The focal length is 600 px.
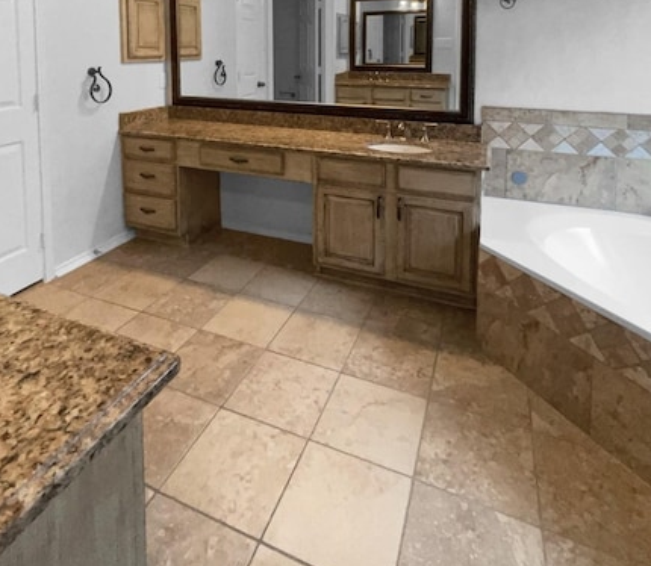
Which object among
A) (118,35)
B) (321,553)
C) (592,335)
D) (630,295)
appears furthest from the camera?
(118,35)

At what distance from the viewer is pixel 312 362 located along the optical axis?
2630mm

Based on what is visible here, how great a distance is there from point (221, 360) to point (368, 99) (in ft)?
6.24

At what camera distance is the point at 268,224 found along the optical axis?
4.23 m

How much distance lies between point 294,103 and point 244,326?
164cm

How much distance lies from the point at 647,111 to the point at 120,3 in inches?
121

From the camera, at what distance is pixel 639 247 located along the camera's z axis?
2.89m

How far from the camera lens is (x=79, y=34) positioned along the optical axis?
328 cm

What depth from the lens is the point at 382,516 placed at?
1.82m

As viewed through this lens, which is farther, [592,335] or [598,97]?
[598,97]

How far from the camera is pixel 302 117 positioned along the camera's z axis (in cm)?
378

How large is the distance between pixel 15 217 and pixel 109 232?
31.4 inches

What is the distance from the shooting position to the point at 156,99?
4029mm

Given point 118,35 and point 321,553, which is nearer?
point 321,553

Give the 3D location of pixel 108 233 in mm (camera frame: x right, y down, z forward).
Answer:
(-1429, -324, 3826)

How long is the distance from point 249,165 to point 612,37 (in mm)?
2018

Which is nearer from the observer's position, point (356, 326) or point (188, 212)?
point (356, 326)

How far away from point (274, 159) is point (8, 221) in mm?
1473

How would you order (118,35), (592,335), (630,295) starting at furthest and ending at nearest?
(118,35)
(630,295)
(592,335)

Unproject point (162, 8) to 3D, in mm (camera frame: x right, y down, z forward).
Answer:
(-1122, -1893, 3909)

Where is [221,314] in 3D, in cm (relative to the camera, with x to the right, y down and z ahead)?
(-53, 15, 303)

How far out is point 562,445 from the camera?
2.15m

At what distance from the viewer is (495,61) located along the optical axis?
3.25 m
